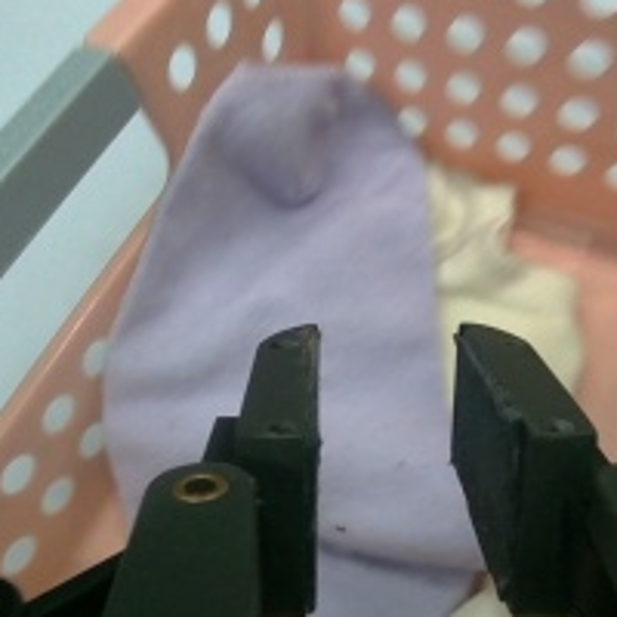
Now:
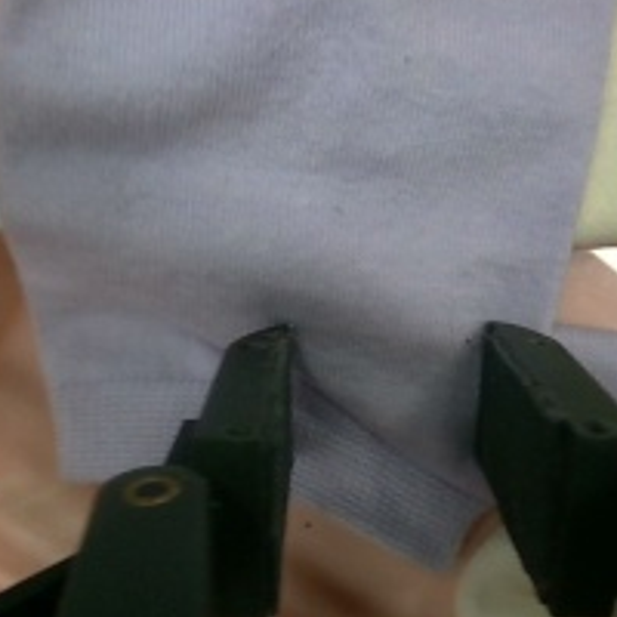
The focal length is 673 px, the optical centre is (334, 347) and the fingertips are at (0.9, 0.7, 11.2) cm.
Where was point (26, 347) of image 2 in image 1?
[106, 535]
